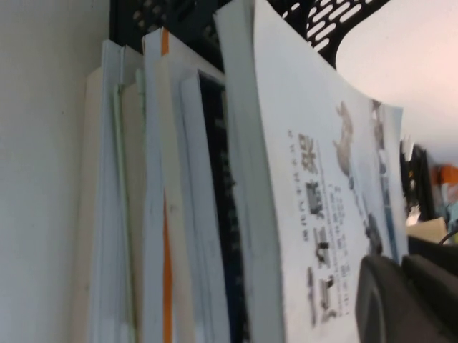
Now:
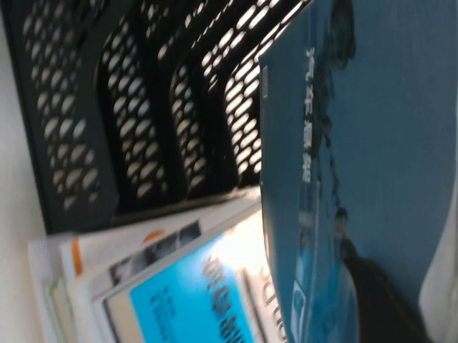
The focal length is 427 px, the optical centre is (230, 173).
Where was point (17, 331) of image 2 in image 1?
[69, 155]
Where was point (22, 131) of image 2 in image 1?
out of view
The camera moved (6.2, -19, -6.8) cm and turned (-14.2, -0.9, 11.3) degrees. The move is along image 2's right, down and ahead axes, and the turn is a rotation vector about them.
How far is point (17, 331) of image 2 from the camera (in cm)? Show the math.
In image 1: (69, 155)
Lens distortion: small
Without the rotation = (69, 155) rotated by (14.2, 0.9, -11.3) degrees = (60, 80)
Shift in y = 80 - 331 = -251 px
Pixels from centre = 80 - 173 = -93 px
Depth = (focal length * move down - pixels from centre * move ahead) / shift = (427 * (-19) - (-93) * (-6.8)) / (-251) = (-8113 - 632.4) / (-251) = -8745.4 / (-251) = 34.8 cm
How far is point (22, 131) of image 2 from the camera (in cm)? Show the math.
In image 1: out of view, so can't triangulate
Depth by eye ≈ 39.7 cm
